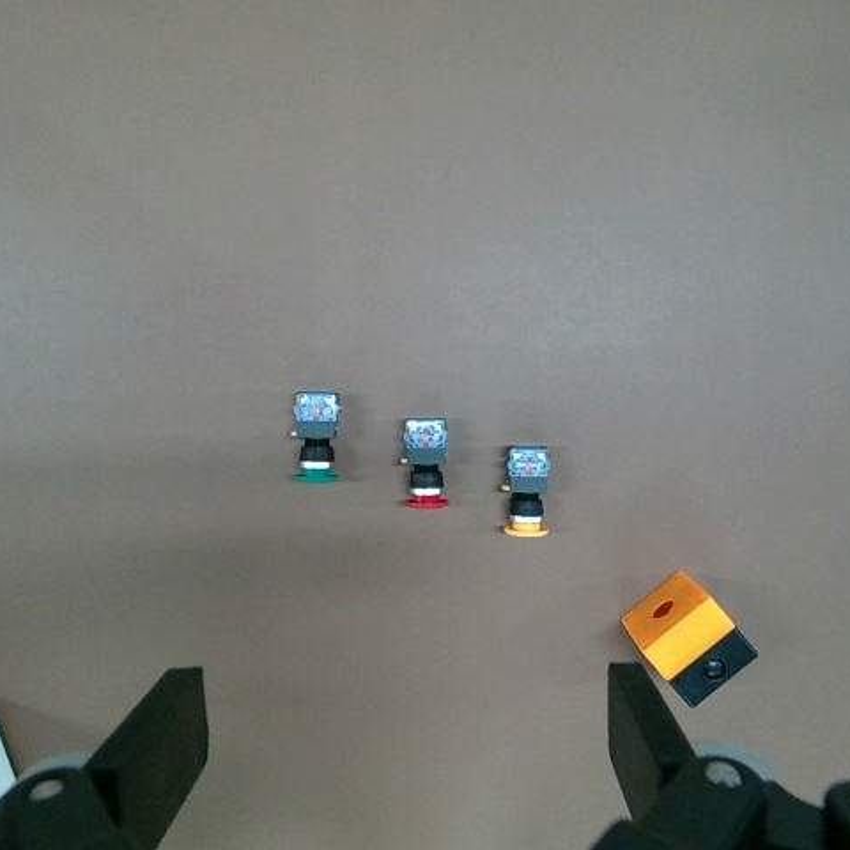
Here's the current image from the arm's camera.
**Question:** how far is the orange block in front of gripper along the direction its pointing
**Answer:** 36.9cm.

**Question:** Tell me if the orange block is further right than the fingers.
**Answer:** Yep.

